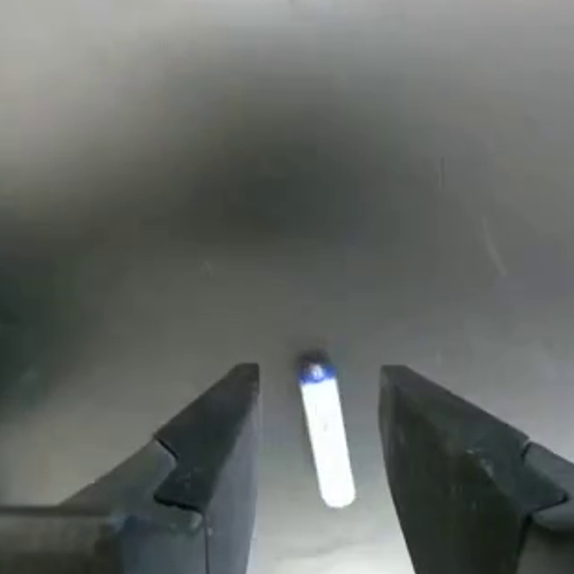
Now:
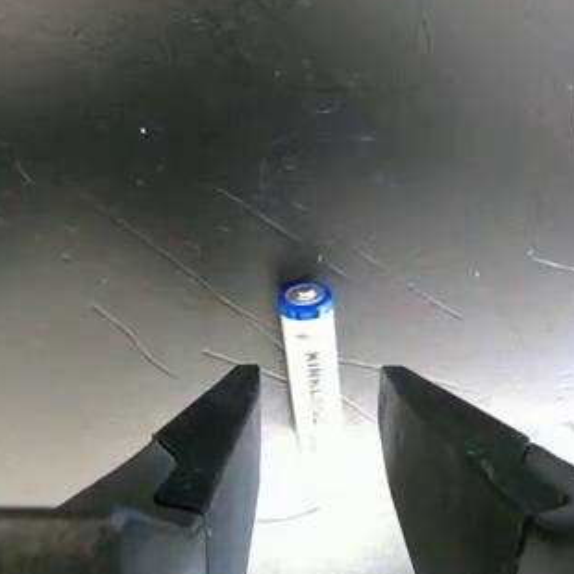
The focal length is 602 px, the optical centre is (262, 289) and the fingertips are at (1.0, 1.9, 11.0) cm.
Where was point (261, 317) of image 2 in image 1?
[287, 388]
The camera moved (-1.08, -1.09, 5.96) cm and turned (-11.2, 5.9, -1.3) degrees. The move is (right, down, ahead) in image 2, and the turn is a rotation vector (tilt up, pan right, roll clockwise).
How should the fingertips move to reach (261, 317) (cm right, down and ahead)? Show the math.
In image 1: (287, 388)
Lens distortion: small
Corrected for the turn = (287, 388) rotated by (11.2, -5.9, 1.3) degrees = (224, 269)
Disparity in y = 269 - 317 = -48 px
Pixels from centre = 269 - 289 = -20 px
Depth = (focal length * move down - pixels from centre * move ahead) / disparity = (602 * (-1.09) - (-20) * 5.96) / (-48) = (-656.18 - (-119.2)) / (-48) = -536.98 / (-48) = 11.2 cm
Right of the camera = (x - centre x) * depth / focal length = (261 - 262) * 11.2 / 602 = 0.0 cm
Down from the camera = (y - centre y) * depth / focal length = (317 - 289) * 11.2 / 602 = 0.5 cm
Offset = (right, down, depth) - fingertips = (0.0, 0.5, 11.2) - (1.0, 1.9, 11.0) = (-1.0, -1.4, 0.2) cm
Is that point where the fingertips would close? maybe
